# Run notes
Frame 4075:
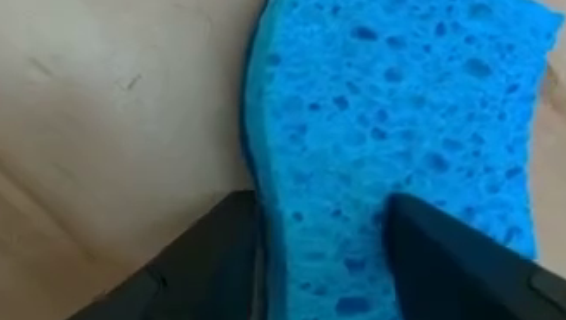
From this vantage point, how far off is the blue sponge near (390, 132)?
Looks like 10.9 cm.
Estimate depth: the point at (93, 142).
9.7 cm, roughly.
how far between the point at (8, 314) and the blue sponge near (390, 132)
They're about 7.5 cm apart.
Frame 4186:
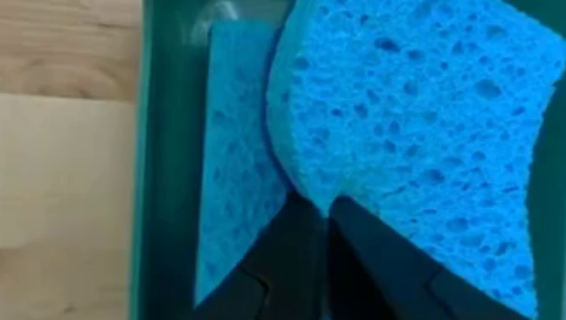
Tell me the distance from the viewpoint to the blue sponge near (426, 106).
Depth: 10.2 cm.
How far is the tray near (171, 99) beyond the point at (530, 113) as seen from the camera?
My estimate is 5.4 cm.
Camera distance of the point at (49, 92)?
It's roughly 16.0 cm from the lens.
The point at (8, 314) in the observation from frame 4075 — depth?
It's about 9.3 cm away.
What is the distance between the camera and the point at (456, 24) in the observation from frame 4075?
Depth: 11.1 cm.
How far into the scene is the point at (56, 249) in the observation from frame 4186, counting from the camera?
Maybe 16.4 cm.
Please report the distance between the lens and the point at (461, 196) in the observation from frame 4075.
Depth: 11.5 cm.
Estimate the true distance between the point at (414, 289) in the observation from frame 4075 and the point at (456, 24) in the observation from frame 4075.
That's roughly 5.3 cm.
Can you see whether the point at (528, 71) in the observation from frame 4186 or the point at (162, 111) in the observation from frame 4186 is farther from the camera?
The farther one is the point at (162, 111) in the observation from frame 4186.
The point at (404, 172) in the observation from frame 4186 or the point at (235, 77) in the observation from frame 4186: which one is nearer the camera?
The point at (404, 172) in the observation from frame 4186 is closer to the camera.
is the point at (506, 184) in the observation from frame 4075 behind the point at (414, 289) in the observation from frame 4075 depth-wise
Yep
